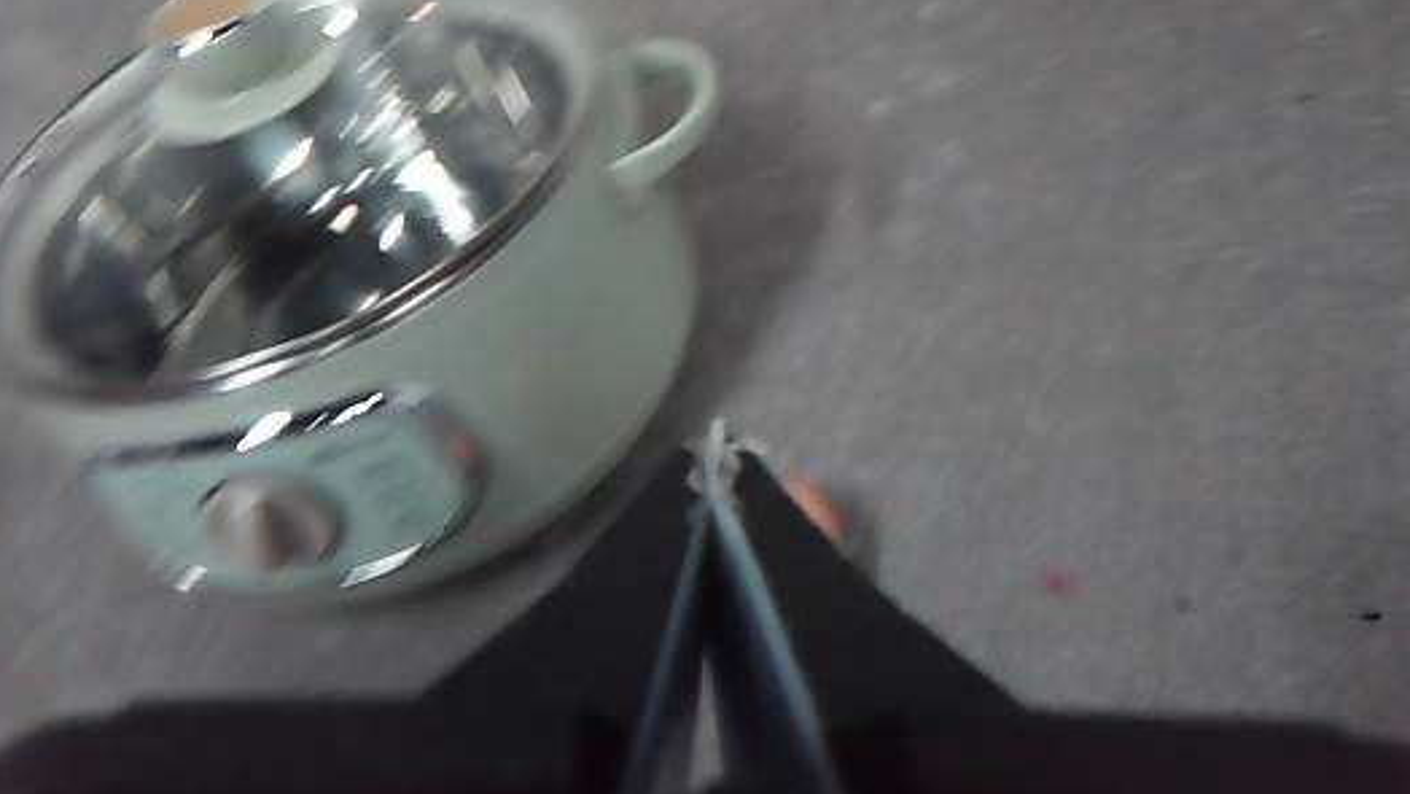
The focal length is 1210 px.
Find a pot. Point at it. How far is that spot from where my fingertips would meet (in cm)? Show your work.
Where the fingertips would meet: at (722, 472), depth ~ 13.4 cm
Pot: at (383, 378), depth ~ 35.7 cm
Forward = object depth - fingertip depth = 35.7 - 13.4 = 22.3 cm
Right of the fingertips ~ -10.0 cm
Down from the fingertips ~ 1.5 cm
Distance = sqrt(forward**2 + right**2 + down**2) = sqrt(22.3**2 + (-10.0)**2 + 1.5**2) = 24.5 cm
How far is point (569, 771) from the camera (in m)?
0.054
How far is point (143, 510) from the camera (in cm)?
37.8
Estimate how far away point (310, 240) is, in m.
0.513
